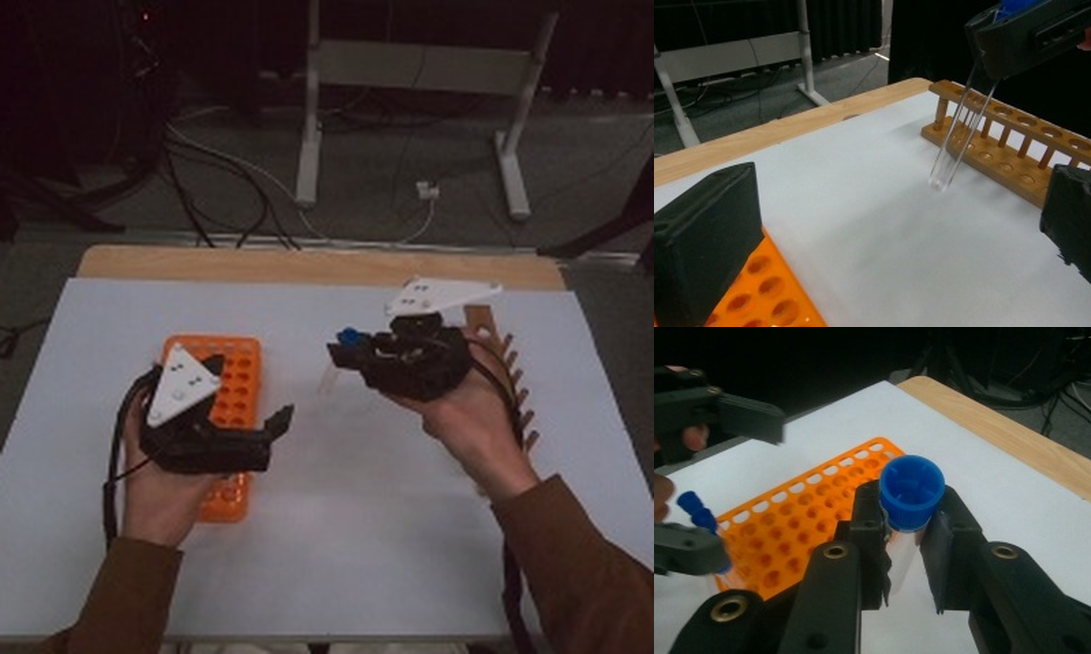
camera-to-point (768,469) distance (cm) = 44.0
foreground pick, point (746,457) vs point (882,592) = point (882,592)
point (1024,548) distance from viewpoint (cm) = 32.0
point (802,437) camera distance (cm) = 48.7
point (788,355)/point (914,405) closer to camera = point (914,405)
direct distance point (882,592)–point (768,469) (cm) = 39.5
